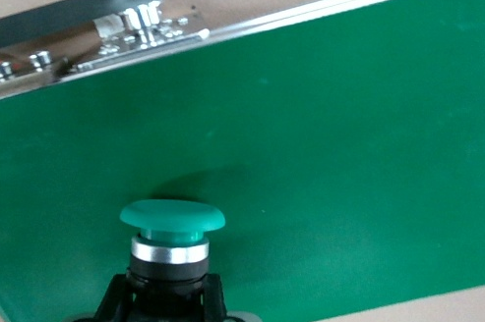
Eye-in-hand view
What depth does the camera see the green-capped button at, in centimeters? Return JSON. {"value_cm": 14.1}
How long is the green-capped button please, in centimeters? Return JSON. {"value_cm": 3.8}
